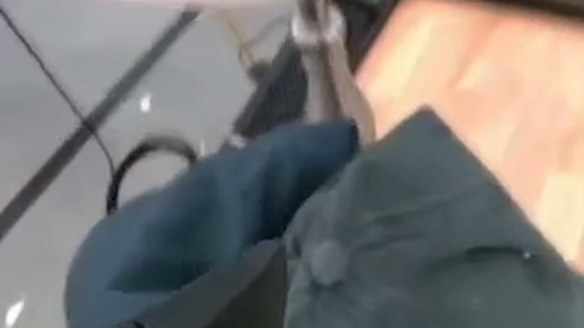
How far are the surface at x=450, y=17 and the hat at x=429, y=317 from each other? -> 23.8 inches
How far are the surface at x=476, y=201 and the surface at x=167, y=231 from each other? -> 6.6 inches
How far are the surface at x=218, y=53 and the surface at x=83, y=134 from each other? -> 19.4 inches
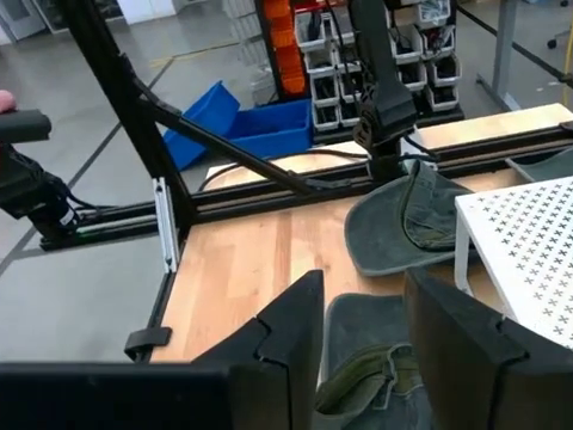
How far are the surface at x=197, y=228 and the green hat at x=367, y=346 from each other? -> 15.4 inches
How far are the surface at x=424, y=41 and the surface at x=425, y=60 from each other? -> 4.1 inches
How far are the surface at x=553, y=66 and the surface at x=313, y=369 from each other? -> 131.6 inches
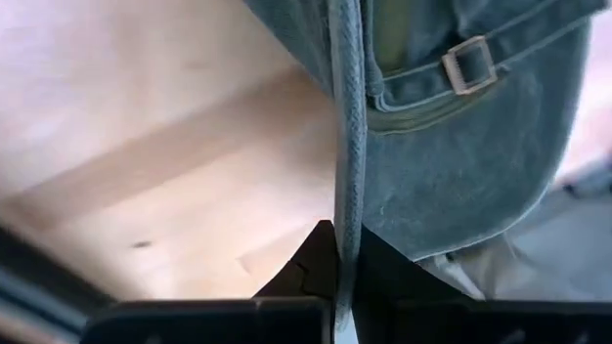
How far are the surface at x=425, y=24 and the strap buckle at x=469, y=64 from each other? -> 1.2 inches
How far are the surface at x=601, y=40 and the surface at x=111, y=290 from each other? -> 12.3 inches
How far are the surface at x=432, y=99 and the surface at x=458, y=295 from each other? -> 4.5 inches
